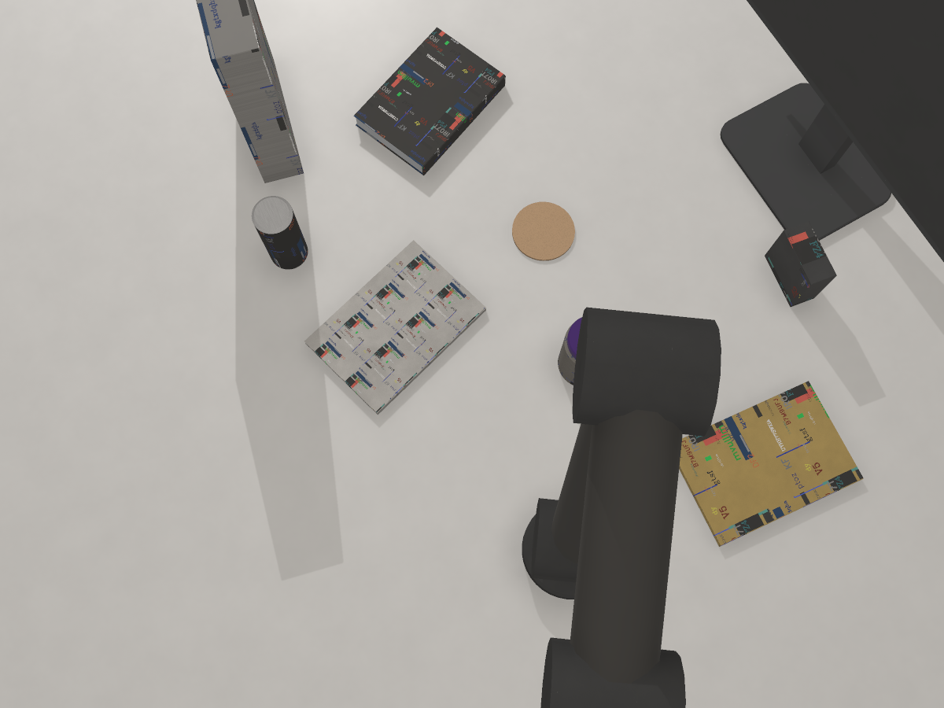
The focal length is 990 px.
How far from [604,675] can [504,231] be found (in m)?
0.776

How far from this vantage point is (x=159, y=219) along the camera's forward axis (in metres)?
1.415

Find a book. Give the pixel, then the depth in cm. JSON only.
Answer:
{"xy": [429, 101], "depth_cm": 144.0}

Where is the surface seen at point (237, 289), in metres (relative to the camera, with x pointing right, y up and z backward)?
(-0.327, 0.091, -1.386)

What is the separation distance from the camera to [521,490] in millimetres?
1309

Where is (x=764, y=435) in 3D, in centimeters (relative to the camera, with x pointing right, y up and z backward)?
(38.8, -10.8, -132.0)

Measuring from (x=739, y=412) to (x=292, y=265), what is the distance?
641 mm

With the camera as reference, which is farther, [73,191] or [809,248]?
[73,191]

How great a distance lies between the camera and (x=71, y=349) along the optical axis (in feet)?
4.465

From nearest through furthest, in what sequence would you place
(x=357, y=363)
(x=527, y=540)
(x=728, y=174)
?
(x=527, y=540), (x=357, y=363), (x=728, y=174)

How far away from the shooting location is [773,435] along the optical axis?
1321mm

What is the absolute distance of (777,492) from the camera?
1.299 m

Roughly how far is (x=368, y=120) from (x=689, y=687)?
882 millimetres

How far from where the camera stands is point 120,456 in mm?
1319

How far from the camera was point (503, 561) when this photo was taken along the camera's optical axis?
128.3 cm

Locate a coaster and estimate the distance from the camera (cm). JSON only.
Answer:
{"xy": [543, 231], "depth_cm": 140.8}

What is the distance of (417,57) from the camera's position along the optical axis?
1460 millimetres

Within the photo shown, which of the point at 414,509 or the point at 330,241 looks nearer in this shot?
the point at 414,509

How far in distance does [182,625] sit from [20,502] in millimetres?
272
